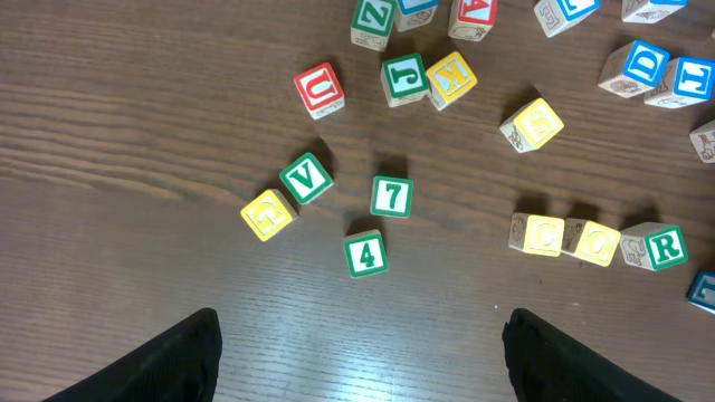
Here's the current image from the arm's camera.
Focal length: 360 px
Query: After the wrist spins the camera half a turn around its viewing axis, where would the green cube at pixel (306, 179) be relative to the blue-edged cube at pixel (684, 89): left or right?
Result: right
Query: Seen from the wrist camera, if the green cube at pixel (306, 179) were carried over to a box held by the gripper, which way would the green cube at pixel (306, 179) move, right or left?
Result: right
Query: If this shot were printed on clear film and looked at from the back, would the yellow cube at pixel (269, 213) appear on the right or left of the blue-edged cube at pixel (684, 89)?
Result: right
